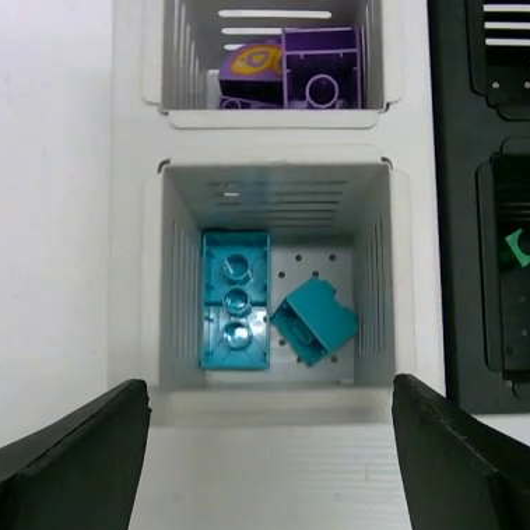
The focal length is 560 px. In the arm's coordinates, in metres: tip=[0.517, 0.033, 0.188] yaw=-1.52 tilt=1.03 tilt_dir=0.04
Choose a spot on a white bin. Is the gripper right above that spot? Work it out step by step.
White bin: at (334, 209)
Spot straight below the gripper: (271, 390)
Error right in the picture ≈ 0.026 m
Error up in the picture ≈ 0.077 m
Picture right, in the arm's axes = (cos(yaw), sin(yaw)) = (cos(-1.52), sin(-1.52)) = (0.051, -0.999)
Picture up, in the arm's axes = (-sin(yaw), cos(yaw)) = (0.999, 0.051)
Move = error right × picture right + error up × picture up = 0.026 × (0.051, -0.999) + 0.077 × (0.999, 0.051) = (0.078, -0.022) m
New position = tip + move = (0.517, 0.033) + (0.078, -0.022) = (0.595, 0.011) m
Distance to move = √(0.078² + (-0.022)²) = 0.081 m
Lined up (within 0.02 m)? 0.081 ≥ 0.02, so no
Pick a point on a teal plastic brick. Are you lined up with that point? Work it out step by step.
Teal plastic brick: at (309, 319)
Spot straight below the gripper: (271, 390)
Error right in the picture ≈ 0.016 m
Error up in the picture ≈ 0.032 m
Picture right, in the arm's axes = (cos(yaw), sin(yaw)) = (cos(-1.52), sin(-1.52)) = (0.051, -0.999)
Picture up, in the arm's axes = (-sin(yaw), cos(yaw)) = (0.999, 0.051)
Move = error right × picture right + error up × picture up = 0.016 × (0.051, -0.999) + 0.032 × (0.999, 0.051) = (0.033, -0.014) m
New position = tip + move = (0.517, 0.033) + (0.033, -0.014) = (0.550, 0.019) m
Distance to move = √(0.033² + (-0.014)²) = 0.036 m
Lined up (within 0.02 m)? 0.036 ≥ 0.02, so no
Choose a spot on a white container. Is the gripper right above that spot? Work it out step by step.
White container: at (185, 27)
Spot straight below the gripper: (271, 390)
Error right in the picture ≈ -0.035 m
Error up in the picture ≈ 0.144 m
Picture right, in the arm's axes = (cos(yaw), sin(yaw)) = (cos(-1.52), sin(-1.52)) = (0.051, -0.999)
Picture up, in the arm's axes = (-sin(yaw), cos(yaw)) = (0.999, 0.051)
Move = error right × picture right + error up × picture up = -0.035 × (0.051, -0.999) + 0.144 × (0.999, 0.051) = (0.142, 0.042) m
New position = tip + move = (0.517, 0.033) + (0.142, 0.042) = (0.659, 0.075) m
Distance to move = √(0.142² + 0.042²) = 0.148 m
Lined up (within 0.02 m)? 0.148 ≥ 0.02, so no
